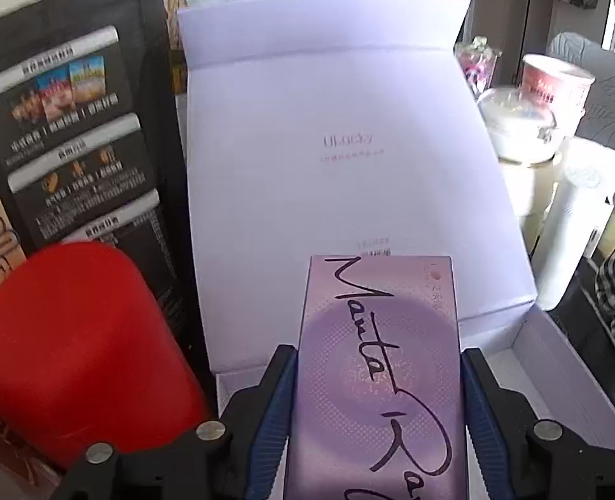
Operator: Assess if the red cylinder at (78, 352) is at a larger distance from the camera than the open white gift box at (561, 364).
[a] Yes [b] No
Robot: b
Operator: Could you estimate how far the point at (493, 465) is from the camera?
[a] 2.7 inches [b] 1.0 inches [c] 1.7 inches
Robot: a
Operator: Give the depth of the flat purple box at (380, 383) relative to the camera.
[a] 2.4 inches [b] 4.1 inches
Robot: b
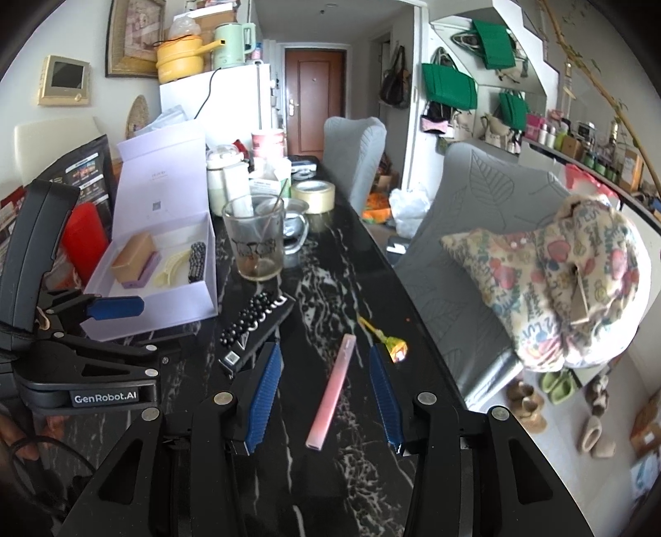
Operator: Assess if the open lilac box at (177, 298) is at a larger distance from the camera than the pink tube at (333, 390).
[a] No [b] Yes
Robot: b
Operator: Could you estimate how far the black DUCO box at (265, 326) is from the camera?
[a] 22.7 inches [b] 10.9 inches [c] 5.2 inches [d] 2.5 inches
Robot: b
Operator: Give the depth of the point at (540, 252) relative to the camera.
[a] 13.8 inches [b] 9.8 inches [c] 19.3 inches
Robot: b
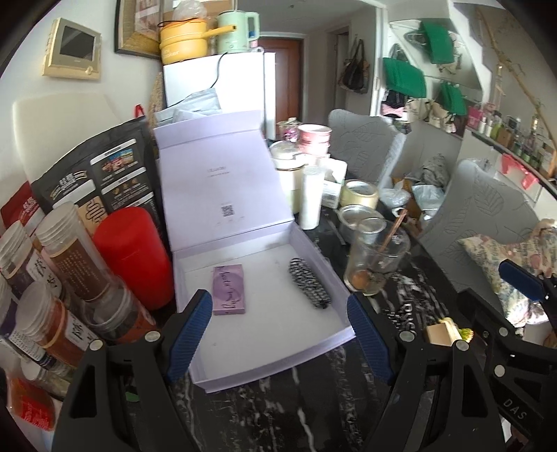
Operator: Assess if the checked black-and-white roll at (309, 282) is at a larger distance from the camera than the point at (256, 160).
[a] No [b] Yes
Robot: a
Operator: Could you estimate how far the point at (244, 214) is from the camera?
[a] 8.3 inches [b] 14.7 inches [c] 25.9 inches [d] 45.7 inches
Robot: b
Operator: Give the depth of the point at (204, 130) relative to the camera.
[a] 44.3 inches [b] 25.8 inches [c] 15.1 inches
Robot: c
